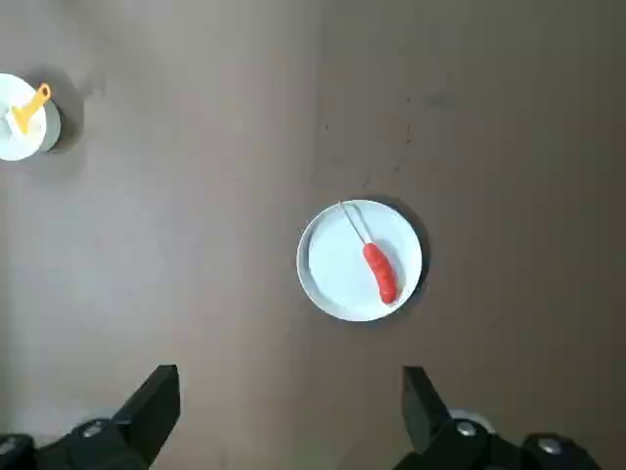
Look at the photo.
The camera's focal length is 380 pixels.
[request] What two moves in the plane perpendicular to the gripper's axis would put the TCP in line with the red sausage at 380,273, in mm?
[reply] You'd move 103mm to the right and 44mm down.
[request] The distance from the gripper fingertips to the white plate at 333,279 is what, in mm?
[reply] Distance is 425mm.
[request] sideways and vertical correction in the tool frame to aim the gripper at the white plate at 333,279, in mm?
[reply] You'd move 35mm to the right and 60mm down.
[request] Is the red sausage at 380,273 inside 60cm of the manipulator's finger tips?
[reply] Yes.
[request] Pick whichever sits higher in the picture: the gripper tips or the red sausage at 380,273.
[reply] The red sausage at 380,273 is higher in the picture.
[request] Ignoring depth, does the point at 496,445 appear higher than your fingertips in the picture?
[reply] No.
